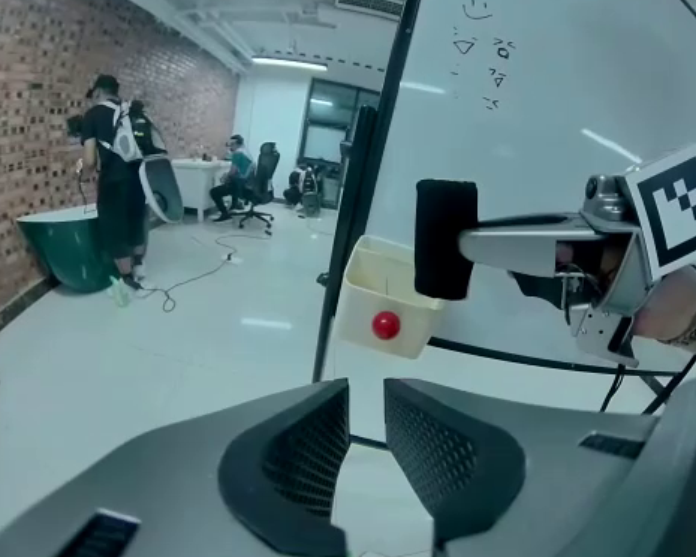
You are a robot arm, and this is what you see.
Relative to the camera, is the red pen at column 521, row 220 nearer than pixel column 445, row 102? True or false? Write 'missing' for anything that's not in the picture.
missing
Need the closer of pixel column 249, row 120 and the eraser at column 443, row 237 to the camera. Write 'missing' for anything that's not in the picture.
eraser at column 443, row 237
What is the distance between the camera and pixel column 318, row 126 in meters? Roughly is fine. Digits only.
3.3
